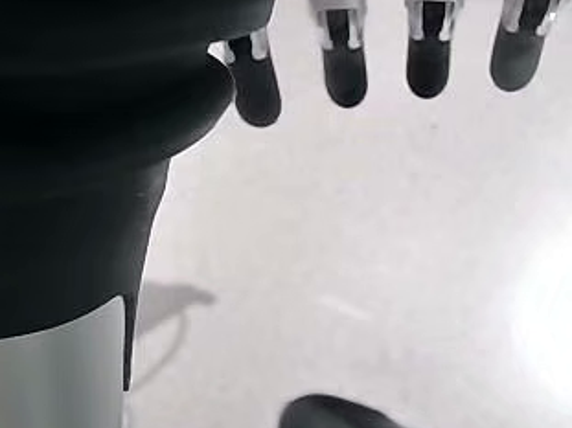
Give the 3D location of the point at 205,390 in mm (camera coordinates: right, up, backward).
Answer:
(-74, -170, -590)

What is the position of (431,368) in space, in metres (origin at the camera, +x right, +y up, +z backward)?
(0.138, -0.146, -0.534)

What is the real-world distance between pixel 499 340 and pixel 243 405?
9.92 inches

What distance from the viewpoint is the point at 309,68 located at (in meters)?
0.610

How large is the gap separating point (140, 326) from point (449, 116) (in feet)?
1.234

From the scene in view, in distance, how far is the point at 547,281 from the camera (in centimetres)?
51.4

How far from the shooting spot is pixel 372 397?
54.6 centimetres

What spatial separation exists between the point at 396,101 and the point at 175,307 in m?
0.306

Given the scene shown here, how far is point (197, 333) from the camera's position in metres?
0.600

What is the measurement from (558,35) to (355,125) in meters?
0.231

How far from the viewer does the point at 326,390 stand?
559mm

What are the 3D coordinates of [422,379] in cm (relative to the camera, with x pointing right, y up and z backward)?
(12.9, -15.6, -53.5)

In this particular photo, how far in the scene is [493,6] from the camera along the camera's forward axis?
22.21 inches

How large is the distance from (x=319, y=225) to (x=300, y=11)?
0.238 metres

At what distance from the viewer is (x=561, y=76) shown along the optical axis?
53.5 centimetres

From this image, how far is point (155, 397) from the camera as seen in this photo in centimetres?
60.1

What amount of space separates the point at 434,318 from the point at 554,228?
0.477ft

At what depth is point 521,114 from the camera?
54.1 centimetres
